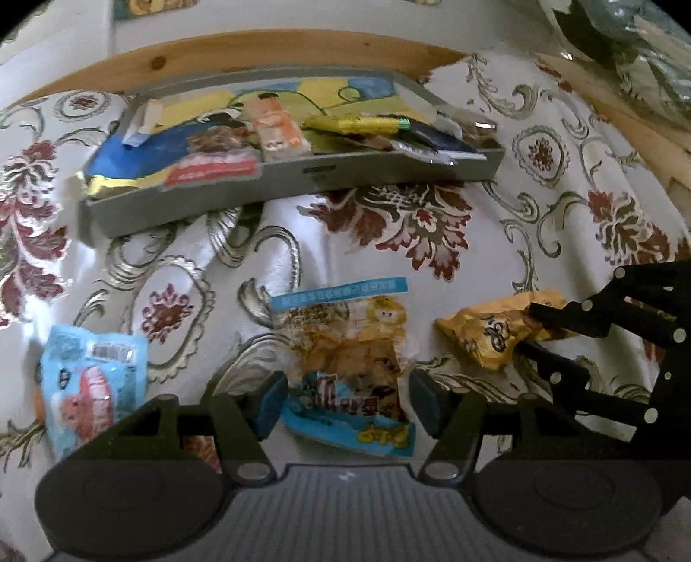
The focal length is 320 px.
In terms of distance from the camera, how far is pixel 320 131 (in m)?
0.224

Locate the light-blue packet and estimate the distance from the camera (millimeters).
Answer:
(93, 385), 121 millimeters

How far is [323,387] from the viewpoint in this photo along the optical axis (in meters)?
0.141

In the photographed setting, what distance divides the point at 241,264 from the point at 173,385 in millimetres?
84

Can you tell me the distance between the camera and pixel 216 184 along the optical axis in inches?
7.38

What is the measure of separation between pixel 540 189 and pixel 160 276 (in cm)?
33.6

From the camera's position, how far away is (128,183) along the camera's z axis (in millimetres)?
167

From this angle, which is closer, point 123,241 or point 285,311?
point 285,311

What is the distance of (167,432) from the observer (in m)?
0.069

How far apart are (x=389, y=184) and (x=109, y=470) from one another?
246 mm

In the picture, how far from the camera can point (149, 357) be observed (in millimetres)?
152

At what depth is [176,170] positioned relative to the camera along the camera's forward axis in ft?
0.568

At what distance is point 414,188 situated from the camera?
0.240 metres

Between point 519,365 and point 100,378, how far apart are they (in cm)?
25.2

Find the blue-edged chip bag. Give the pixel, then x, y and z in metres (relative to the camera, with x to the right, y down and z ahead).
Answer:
[346,363], at (-0.001, 0.029, 0.146)

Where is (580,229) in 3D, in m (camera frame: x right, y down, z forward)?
(0.198, -0.060, 0.216)

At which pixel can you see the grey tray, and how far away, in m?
(302, 190), 0.219 m

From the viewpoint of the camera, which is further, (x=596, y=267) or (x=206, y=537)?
(x=596, y=267)

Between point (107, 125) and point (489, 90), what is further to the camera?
point (489, 90)

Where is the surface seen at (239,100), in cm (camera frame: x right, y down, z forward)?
(-13.3, -24.4, 32.0)
